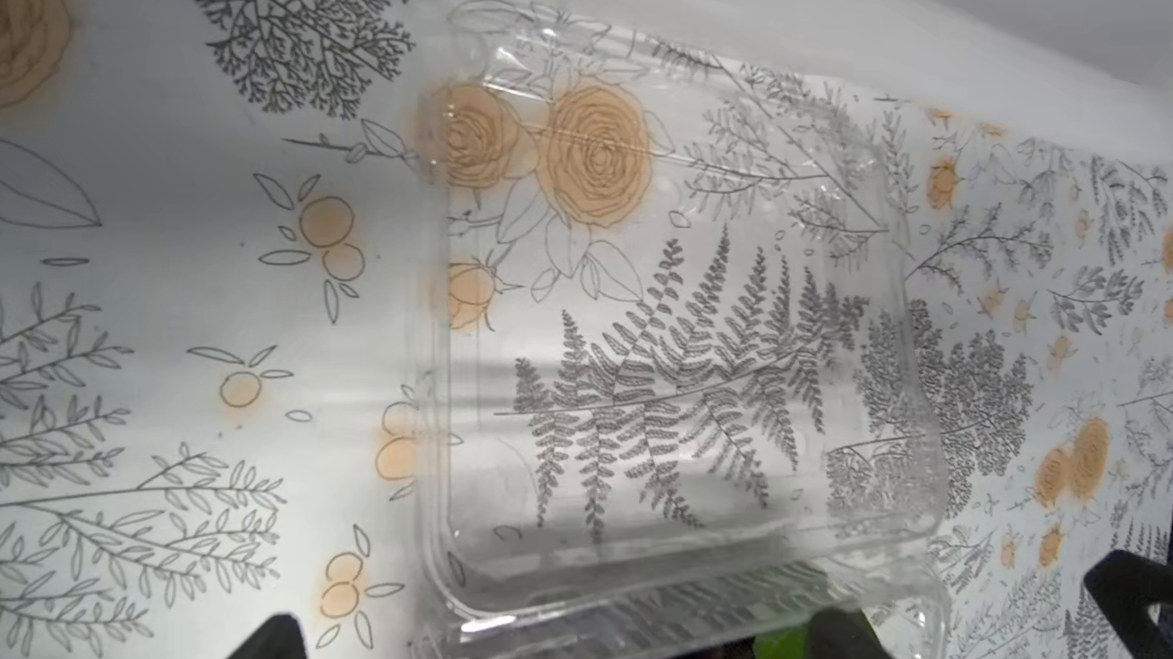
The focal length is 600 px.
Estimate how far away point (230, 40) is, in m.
0.14
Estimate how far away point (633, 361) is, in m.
0.20
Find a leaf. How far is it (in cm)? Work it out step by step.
Pixel: (40, 200)
Edges: (9, 222), (41, 158)
Apparent span = sqrt((41 - 9)**2 + (222 - 158)**2) = 72 px
True span ~ 1.4 cm
Depth = focal length * true span / apparent span = 600 * 1.4 / 72 = 11.7 cm
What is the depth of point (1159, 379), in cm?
38.5
